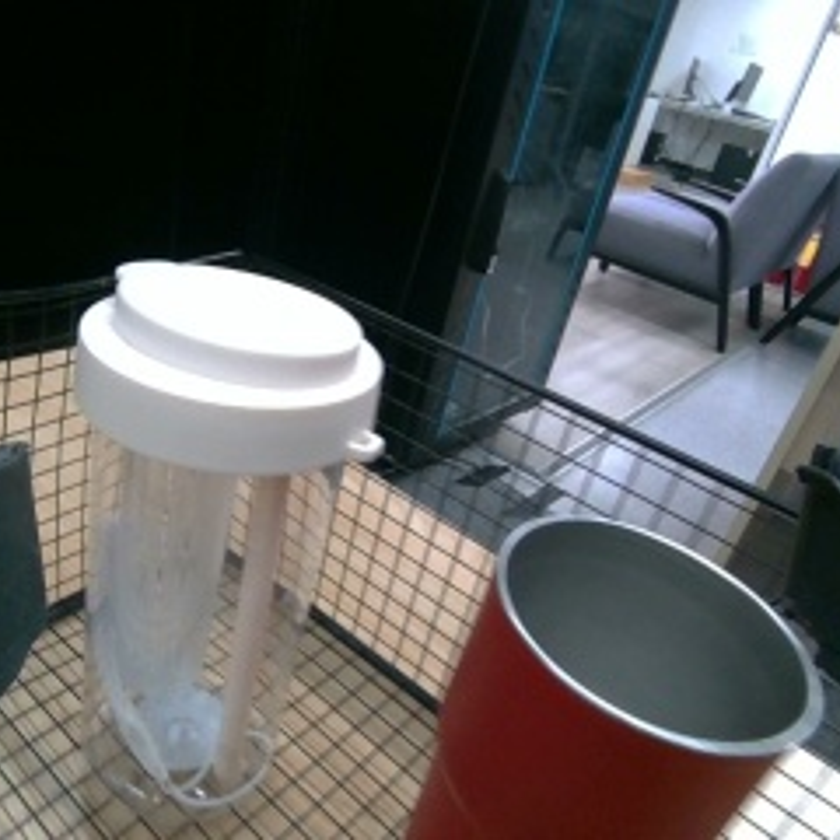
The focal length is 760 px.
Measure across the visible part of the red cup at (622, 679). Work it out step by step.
Real span ~ 9.1 cm
Endpoints: (453, 679), (817, 679)
Span in pixels = 817 - 453 = 364 px
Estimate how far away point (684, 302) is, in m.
3.467
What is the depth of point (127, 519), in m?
0.205
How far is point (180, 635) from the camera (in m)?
0.220
